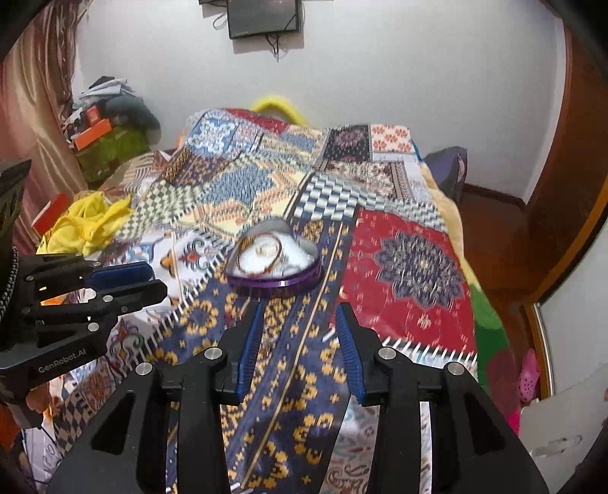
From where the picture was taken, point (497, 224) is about 119 centimetres away.
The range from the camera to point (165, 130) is 140 centimetres.
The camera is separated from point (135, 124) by 122 centimetres.
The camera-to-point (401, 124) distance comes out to 118 centimetres.
